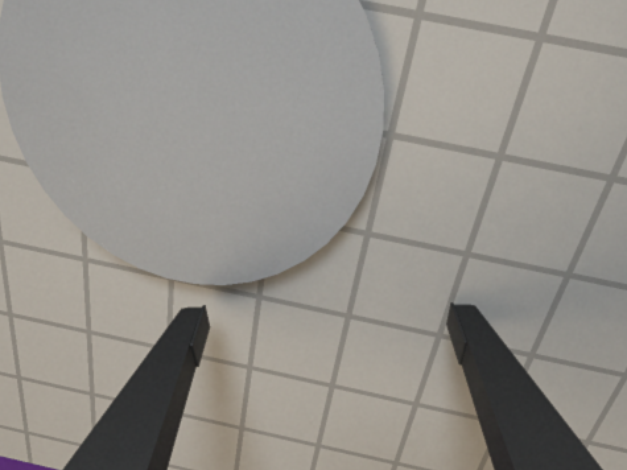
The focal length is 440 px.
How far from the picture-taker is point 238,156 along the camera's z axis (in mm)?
119

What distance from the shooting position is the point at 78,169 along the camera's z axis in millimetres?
127

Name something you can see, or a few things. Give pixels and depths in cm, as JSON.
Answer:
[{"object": "coaster", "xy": [192, 86], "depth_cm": 11.3}]

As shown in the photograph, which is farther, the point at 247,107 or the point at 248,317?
the point at 248,317

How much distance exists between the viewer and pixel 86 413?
17.3cm

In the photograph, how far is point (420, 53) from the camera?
0.349 ft

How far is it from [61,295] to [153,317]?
0.107ft

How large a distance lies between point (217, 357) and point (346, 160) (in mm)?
84

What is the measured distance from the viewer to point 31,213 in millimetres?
140

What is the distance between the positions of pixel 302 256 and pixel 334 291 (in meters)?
0.017

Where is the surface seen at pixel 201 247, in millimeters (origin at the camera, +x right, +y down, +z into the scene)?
(-33, 4, 132)

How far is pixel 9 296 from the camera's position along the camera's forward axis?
0.509 feet

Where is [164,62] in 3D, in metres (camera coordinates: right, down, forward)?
(-0.038, -0.044, 0.112)

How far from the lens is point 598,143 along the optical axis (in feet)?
0.357

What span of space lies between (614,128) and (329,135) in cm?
7.1

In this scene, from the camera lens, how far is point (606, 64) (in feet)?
0.333
